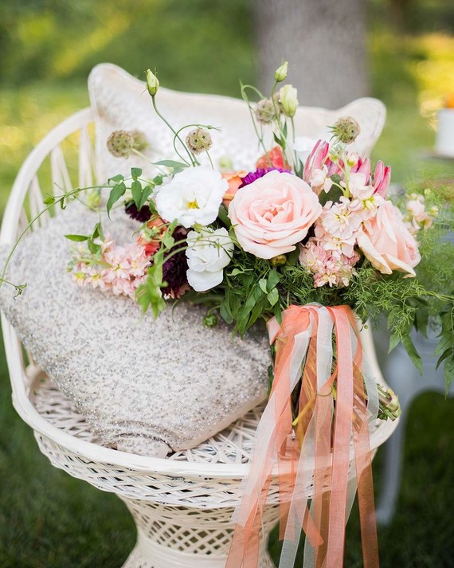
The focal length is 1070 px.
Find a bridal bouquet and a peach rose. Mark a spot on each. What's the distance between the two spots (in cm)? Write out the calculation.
Bridal bouquet: pixel (273, 231), depth ≈ 113.0 cm
Peach rose: pixel (273, 213), depth ≈ 114.8 cm
Gap across the image ≈ 2.0 cm
Depth gap = 114.8 − 113.0 = 1.8 cm
Total distance = √(gap across the image² + depth gap²) = √(2.0² + 1.8²) = 2.7 cm
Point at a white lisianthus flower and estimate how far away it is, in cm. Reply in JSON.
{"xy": [192, 197], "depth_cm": 112.7}
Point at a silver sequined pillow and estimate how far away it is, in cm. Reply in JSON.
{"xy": [201, 108], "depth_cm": 148.0}
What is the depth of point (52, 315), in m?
1.270
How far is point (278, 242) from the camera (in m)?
1.132
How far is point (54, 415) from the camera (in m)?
1.336
